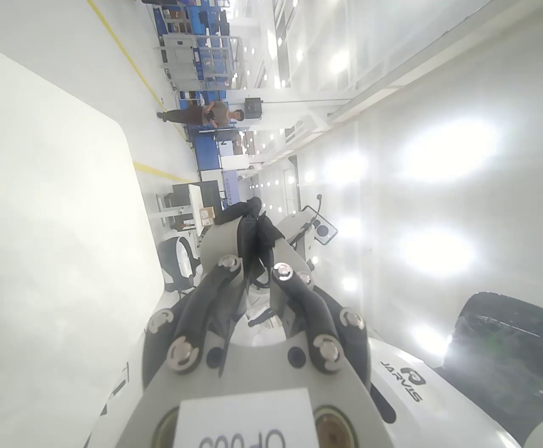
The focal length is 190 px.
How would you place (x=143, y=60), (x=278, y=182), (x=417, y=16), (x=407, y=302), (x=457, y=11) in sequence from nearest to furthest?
(x=143, y=60), (x=457, y=11), (x=417, y=16), (x=407, y=302), (x=278, y=182)

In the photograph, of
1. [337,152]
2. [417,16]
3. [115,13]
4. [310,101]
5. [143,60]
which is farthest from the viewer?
[337,152]

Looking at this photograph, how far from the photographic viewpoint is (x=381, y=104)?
20.467 ft

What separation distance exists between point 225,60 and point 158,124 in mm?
3342

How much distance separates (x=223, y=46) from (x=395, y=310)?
1006.4 centimetres

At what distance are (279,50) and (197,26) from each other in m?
3.599

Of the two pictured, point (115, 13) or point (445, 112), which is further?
point (445, 112)

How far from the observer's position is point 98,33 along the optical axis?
184.0 centimetres

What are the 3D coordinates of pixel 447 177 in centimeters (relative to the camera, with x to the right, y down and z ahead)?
(482.6, -116.5, 489.1)

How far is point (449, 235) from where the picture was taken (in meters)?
5.051

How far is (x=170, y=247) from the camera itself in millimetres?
2424

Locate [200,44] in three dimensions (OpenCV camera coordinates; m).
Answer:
(-1.595, -4.679, 4.966)

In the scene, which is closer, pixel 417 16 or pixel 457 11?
pixel 457 11

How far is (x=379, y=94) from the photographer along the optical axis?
5828 millimetres

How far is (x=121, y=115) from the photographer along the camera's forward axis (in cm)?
208.1

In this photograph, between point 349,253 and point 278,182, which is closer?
point 349,253

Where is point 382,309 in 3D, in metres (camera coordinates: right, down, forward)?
(4.701, 3.362, 7.357)

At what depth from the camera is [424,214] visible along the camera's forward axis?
5.588m

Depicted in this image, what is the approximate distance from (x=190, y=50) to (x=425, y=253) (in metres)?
8.477

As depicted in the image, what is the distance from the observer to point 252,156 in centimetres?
896.8

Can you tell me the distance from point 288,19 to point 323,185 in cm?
639.3

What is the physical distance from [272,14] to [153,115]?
701.8cm

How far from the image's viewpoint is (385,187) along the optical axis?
663.4 centimetres
